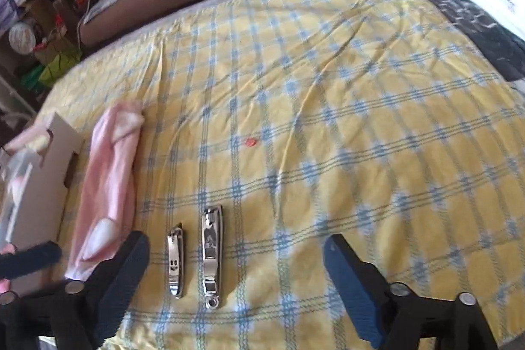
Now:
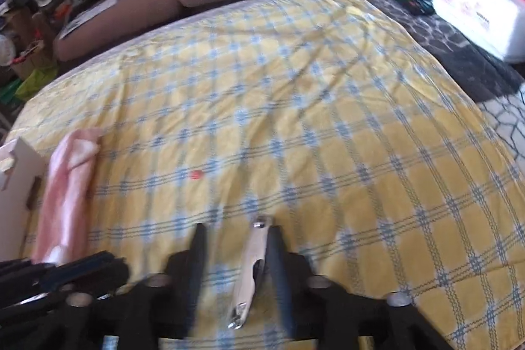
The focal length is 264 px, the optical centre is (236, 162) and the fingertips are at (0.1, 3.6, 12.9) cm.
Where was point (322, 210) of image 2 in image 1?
[377, 173]
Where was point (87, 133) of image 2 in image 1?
[129, 106]
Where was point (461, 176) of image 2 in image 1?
[497, 147]
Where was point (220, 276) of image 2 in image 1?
[282, 241]
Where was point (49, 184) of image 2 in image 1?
[91, 158]
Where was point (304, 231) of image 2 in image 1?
[362, 193]
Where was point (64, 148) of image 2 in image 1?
[106, 122]
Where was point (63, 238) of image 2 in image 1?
[110, 211]
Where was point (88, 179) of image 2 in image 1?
[134, 151]
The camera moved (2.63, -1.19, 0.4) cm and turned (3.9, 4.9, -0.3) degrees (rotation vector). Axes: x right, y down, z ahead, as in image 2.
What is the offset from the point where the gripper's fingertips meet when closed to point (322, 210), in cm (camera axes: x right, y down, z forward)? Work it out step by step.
Same point in image 1: (377, 173)
Lens distortion: too large to triangulate
Depth by eye ≈ 16.8 cm
Right of the camera ≈ 5.7 cm
Down from the camera ≈ 3.2 cm
Offset = (right, down, depth) - fingertips = (5.7, 3.2, 16.8) - (0.1, 3.6, 12.9) = (5.6, -0.4, 3.9) cm
Is that point where the fingertips would close? no
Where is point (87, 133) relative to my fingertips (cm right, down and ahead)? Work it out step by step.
Same point in image 1: (129, 106)
Lens distortion: too large to triangulate
Depth by eye ≈ 26.1 cm
Right of the camera ≈ -16.7 cm
Down from the camera ≈ -3.3 cm
Offset = (right, down, depth) - fingertips = (-16.7, -3.3, 26.1) - (0.1, 3.6, 12.9) = (-16.8, -6.9, 13.2) cm
Is that point where the fingertips would close? no
